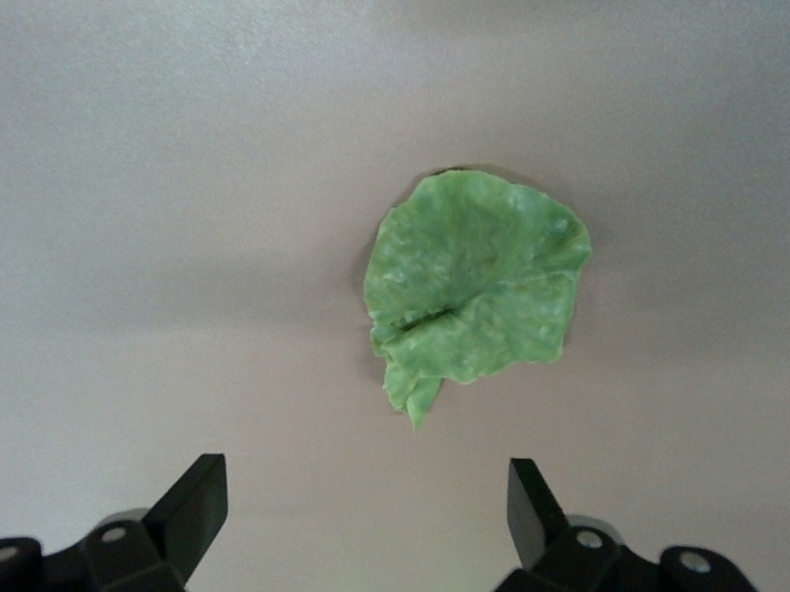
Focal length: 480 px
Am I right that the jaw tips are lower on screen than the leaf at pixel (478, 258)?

yes

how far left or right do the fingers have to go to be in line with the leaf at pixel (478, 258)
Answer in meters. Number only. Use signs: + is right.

0.046

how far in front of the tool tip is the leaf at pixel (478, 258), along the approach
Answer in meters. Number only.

0.058

